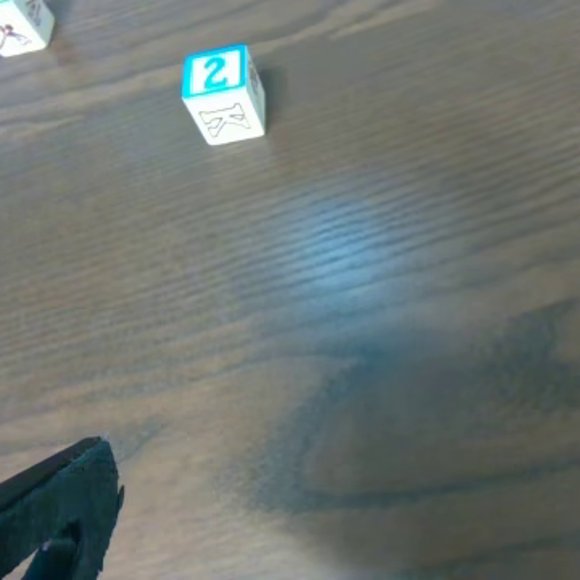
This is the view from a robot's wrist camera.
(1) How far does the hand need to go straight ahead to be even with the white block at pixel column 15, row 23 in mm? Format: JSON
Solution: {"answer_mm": 257}
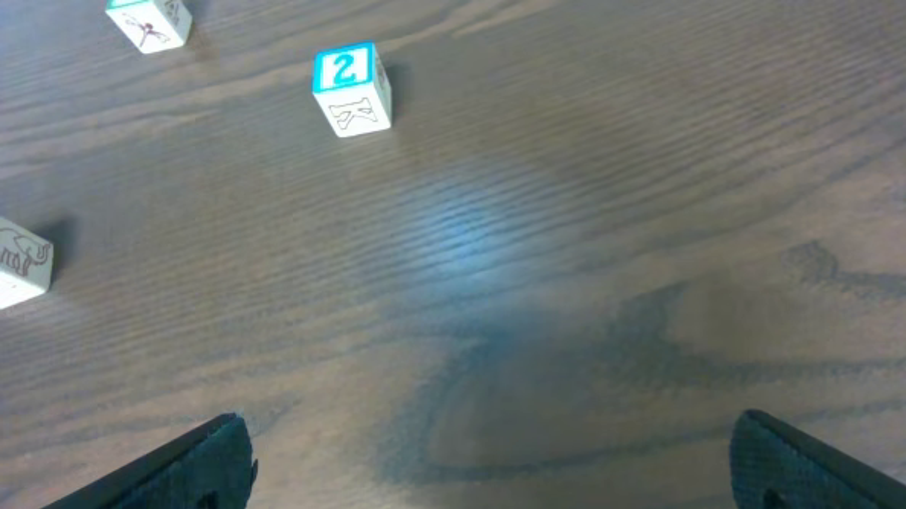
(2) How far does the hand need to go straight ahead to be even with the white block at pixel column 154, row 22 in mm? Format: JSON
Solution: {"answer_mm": 257}
